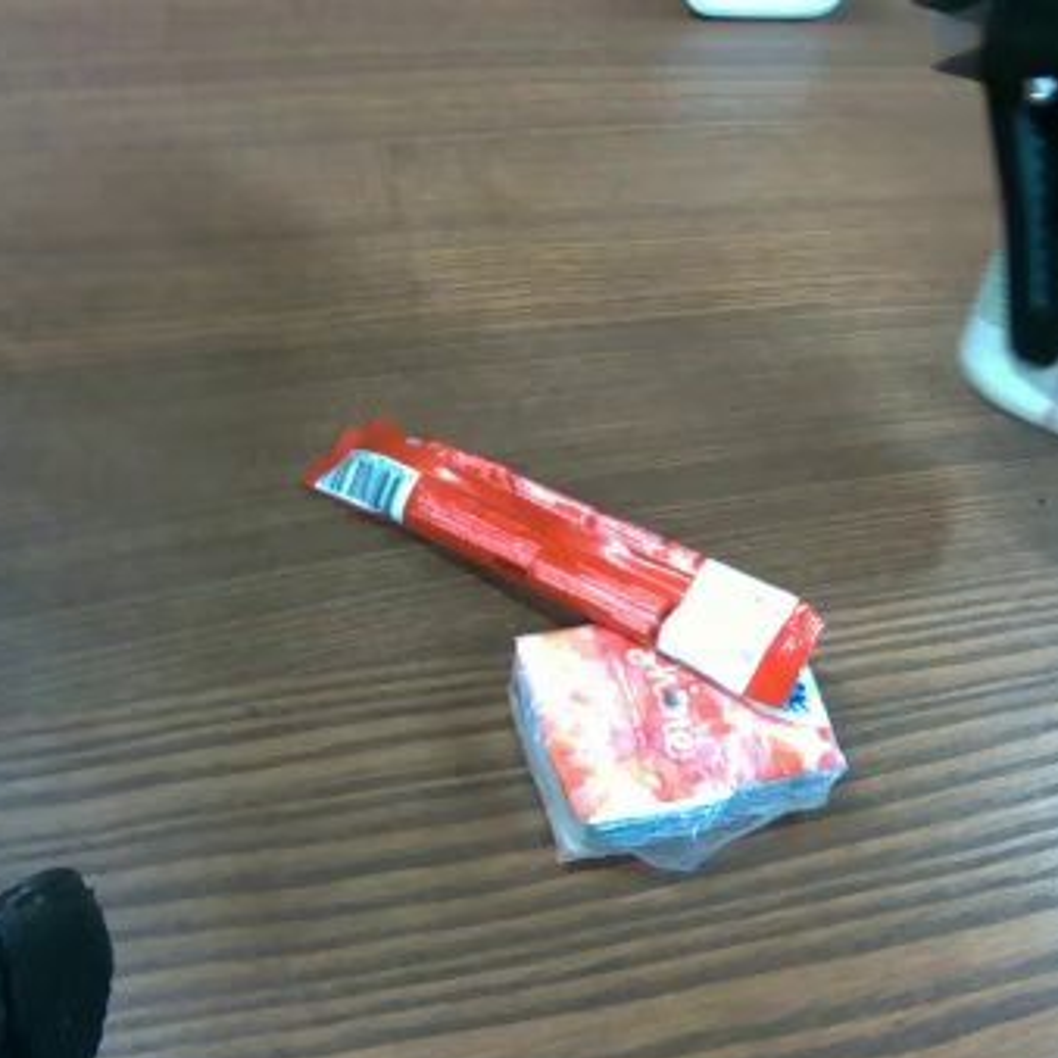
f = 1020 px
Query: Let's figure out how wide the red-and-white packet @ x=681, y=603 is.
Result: 2.6 cm
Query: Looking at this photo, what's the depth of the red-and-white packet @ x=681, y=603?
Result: 25.1 cm
